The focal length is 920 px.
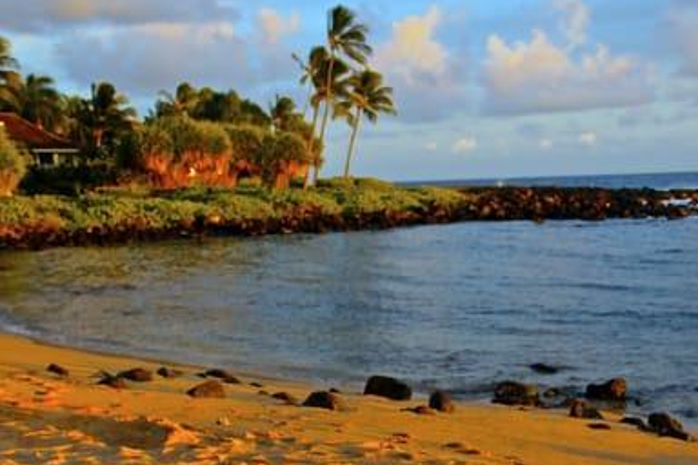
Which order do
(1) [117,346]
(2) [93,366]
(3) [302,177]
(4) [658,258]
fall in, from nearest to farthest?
(2) [93,366] < (1) [117,346] < (4) [658,258] < (3) [302,177]

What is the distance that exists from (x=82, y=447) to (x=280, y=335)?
935 cm

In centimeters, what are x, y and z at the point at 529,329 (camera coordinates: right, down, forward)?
(335, 180, 1690)

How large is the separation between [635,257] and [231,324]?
17671 mm

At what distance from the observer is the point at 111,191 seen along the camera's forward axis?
49484 millimetres

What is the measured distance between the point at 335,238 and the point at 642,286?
68.9 feet

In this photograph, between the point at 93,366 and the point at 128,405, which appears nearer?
the point at 128,405

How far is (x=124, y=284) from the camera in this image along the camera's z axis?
80.3ft

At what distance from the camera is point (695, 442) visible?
909 cm

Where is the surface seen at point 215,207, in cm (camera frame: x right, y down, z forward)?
(-676, -123, 4732)

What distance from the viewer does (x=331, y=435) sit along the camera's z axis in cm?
855

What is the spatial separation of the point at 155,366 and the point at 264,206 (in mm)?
36932

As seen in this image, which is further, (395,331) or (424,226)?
(424,226)

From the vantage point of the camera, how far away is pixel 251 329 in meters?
17.4

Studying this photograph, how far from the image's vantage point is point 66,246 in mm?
36731

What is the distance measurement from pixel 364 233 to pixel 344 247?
9.52 meters

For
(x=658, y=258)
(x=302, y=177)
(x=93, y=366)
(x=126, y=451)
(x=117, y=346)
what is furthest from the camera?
(x=302, y=177)

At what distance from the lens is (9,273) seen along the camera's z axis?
87.8 feet

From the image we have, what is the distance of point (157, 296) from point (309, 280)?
501cm

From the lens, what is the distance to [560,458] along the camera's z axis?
326 inches

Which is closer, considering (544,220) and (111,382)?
(111,382)

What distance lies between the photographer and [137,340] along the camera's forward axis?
1624 cm

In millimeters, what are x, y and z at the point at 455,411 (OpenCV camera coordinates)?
(1209, 2035, 10374)
